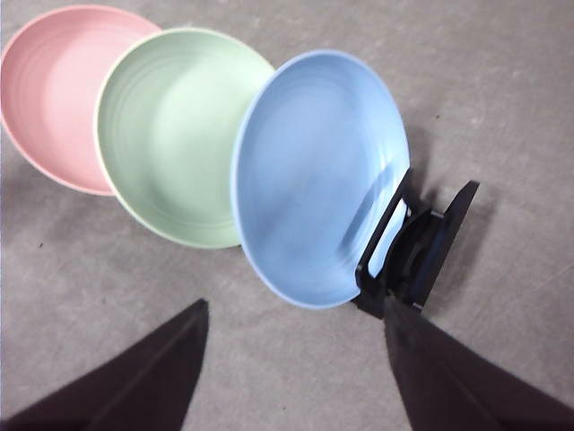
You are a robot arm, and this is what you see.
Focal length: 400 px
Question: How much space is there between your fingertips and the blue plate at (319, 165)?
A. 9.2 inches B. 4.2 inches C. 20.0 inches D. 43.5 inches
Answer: A

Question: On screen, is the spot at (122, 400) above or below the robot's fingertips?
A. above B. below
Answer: B

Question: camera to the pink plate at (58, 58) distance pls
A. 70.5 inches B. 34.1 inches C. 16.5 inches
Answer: C

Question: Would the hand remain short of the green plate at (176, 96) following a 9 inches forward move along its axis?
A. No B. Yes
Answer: B

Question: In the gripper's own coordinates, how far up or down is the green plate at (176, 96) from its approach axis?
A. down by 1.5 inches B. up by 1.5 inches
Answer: B

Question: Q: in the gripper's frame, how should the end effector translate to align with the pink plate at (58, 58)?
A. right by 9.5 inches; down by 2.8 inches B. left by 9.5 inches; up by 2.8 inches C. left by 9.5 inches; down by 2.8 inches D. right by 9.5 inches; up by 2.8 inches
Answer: B

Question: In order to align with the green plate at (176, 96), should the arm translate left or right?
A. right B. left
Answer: B

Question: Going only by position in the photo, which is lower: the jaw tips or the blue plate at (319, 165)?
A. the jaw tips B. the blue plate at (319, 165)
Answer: A

